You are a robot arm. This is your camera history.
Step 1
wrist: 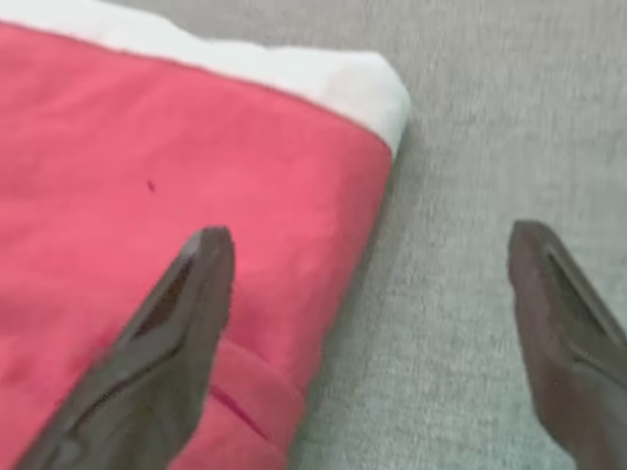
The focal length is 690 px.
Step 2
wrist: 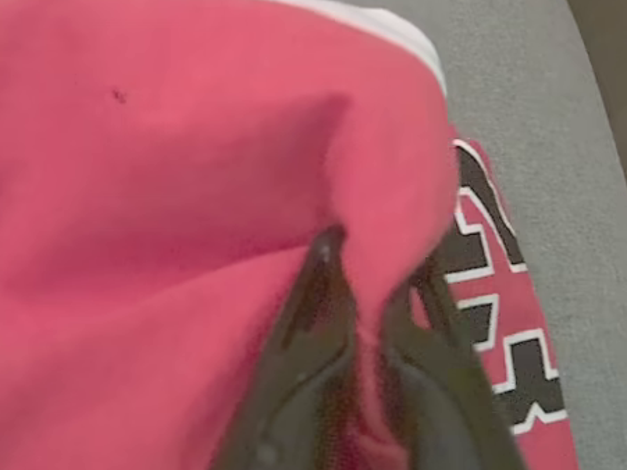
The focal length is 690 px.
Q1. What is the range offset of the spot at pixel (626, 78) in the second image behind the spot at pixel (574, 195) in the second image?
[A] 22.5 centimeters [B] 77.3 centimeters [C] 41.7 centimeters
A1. A

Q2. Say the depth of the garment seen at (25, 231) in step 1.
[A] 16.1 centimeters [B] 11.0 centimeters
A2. A

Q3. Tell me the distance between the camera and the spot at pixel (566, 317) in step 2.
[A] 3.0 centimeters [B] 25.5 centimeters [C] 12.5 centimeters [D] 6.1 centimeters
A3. B

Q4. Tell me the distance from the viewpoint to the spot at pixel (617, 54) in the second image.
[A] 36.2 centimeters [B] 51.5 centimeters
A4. B

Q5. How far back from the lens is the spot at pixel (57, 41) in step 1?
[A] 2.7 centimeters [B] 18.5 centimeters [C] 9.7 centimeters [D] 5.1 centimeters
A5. B

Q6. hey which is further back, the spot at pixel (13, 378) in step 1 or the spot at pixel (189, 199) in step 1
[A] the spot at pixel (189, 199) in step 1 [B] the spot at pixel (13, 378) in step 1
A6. A

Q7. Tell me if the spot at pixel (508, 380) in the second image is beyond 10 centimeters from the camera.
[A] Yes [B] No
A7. A

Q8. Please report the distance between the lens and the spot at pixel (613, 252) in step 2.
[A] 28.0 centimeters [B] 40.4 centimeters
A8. A

